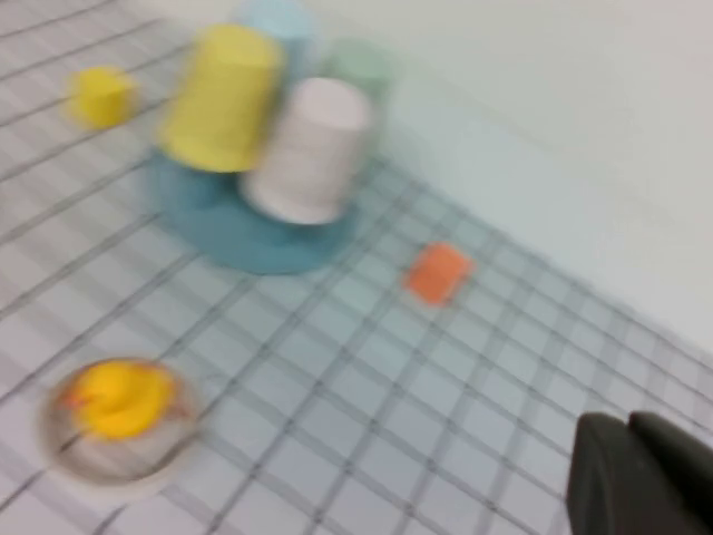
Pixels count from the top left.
Distance of the point at (109, 381) from camera < 20 cm? Reply YES or NO.
Answer:
NO.
Between the point at (526, 454) and the point at (153, 123), which is further from where the shot was taken?
Answer:
The point at (153, 123).
If I'm looking through this camera, how far away is the point at (37, 85)? (Unit: centimeters)
Answer:
About 55.1 cm.
The point at (271, 292): more than 100 cm from the lens or not? Reply YES or NO.
Answer:
NO.
The point at (635, 380) is how far from the camera? (Unit: centimeters)
Answer:
About 58.0 cm.
